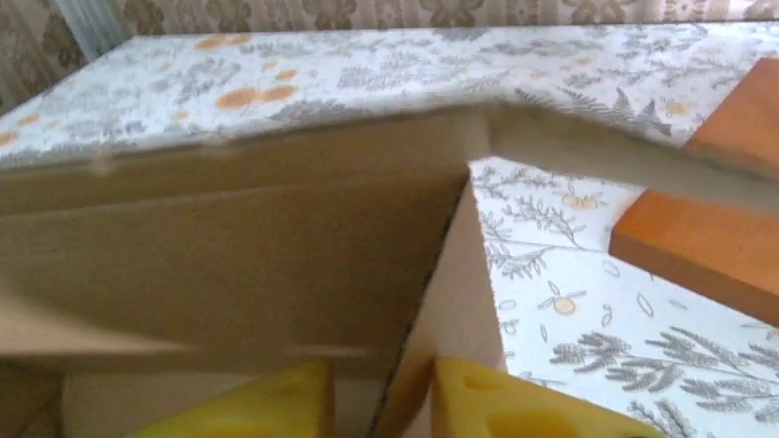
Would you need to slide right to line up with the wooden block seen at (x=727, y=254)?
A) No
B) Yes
B
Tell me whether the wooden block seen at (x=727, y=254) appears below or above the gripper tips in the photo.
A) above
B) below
A
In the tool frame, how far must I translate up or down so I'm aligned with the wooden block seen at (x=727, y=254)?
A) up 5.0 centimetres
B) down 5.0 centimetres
B
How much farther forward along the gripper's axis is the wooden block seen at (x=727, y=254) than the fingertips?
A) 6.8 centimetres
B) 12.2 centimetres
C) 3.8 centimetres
B
